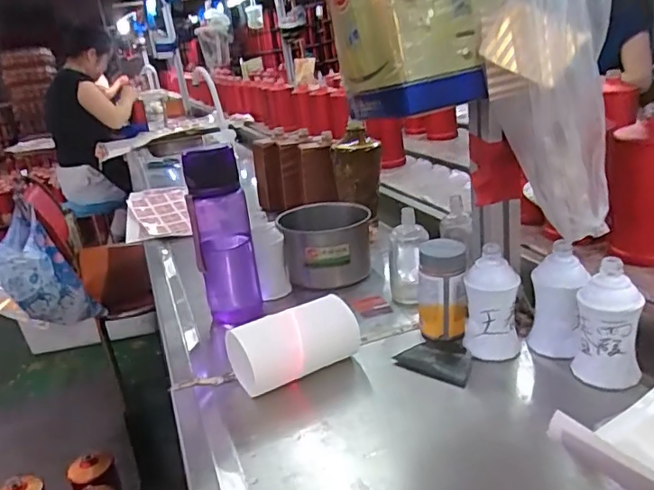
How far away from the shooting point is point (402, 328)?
0.675 meters

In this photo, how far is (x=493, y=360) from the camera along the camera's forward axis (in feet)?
1.915

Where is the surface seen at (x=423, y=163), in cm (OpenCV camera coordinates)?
(22.9, -19.3, 130.0)

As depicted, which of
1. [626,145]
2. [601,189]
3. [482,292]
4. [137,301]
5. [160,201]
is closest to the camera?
[601,189]

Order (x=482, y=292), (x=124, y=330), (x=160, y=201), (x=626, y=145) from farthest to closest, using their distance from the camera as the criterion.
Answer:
(x=124, y=330)
(x=160, y=201)
(x=626, y=145)
(x=482, y=292)

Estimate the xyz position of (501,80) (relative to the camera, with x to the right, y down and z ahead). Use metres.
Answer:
(0.160, -0.152, 0.506)

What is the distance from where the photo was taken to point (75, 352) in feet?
7.091

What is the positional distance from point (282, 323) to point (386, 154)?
2.865ft

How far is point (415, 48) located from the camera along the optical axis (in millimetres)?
487

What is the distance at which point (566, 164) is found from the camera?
0.477 meters

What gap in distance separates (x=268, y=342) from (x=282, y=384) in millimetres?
46

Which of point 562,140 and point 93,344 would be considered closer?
point 562,140

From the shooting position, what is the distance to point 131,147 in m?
2.271

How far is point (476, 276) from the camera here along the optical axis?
0.572 meters

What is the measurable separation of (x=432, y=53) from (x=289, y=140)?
2.194 ft

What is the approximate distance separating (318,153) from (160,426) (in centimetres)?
122.7

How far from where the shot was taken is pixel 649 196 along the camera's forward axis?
0.662 metres

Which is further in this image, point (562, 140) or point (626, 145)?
point (626, 145)

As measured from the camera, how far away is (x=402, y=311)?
2.316ft

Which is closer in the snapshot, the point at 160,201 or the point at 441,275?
the point at 441,275

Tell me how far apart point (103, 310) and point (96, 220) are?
1.397 m

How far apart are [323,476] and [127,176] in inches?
84.83

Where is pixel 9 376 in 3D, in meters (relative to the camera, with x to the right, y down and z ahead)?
(-1.146, 0.477, 1.982)
